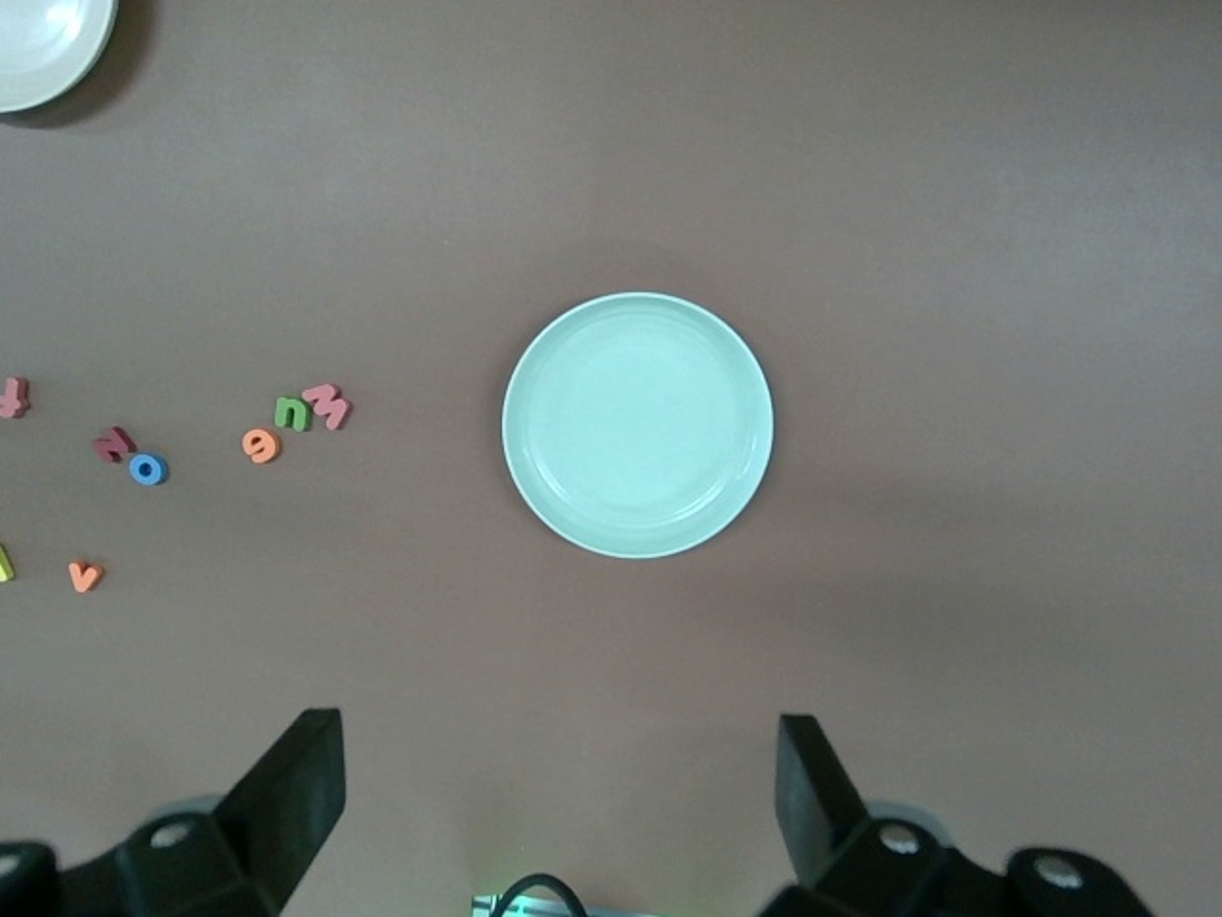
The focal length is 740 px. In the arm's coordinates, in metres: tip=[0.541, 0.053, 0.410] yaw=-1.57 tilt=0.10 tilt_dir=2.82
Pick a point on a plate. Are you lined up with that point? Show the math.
Plate: pixel (638, 405)
Going straight down, the gripper lands at: (613, 426)
Error right in the image ≈ 0.019 m
Error up in the image ≈ 0.015 m
Image right, in the arm's axes = (cos(yaw), sin(yaw)) = (cos(-1.57), sin(-1.57)) = (0.001, -1.000)
Image up, in the arm's axes = (-sin(yaw), cos(yaw)) = (1.000, 0.001)
Move = error right · image right + error up · image up = 0.019 · (0.001, -1.000) + 0.015 · (1.000, 0.001) = (0.015, -0.019) m
New position = tip + move = (0.541, 0.053) + (0.015, -0.019) = (0.556, 0.034) m
Distance to move = √(0.015² + (-0.019)²) = 0.024 m
Lined up (within 0.02 m)? 0.024 ≥ 0.02, so no
